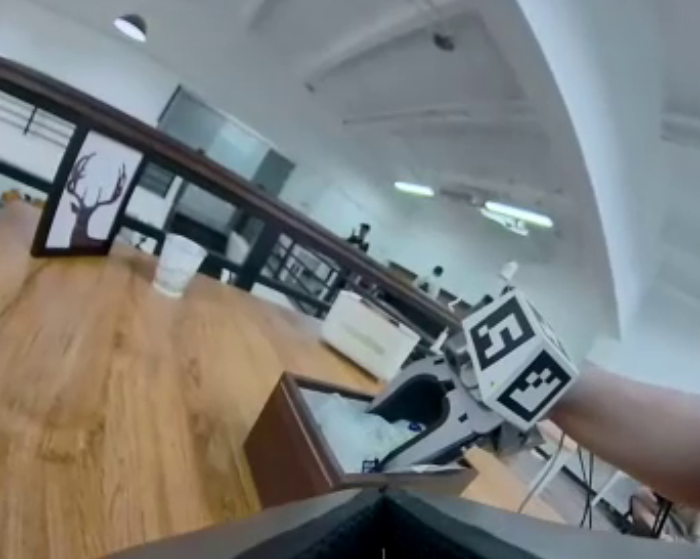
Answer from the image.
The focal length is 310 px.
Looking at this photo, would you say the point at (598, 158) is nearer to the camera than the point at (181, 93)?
yep
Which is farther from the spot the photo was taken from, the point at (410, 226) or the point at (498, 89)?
the point at (410, 226)
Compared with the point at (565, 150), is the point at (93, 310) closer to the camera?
yep
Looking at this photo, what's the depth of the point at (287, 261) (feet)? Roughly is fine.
about 13 feet
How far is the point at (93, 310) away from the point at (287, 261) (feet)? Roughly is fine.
about 12 feet
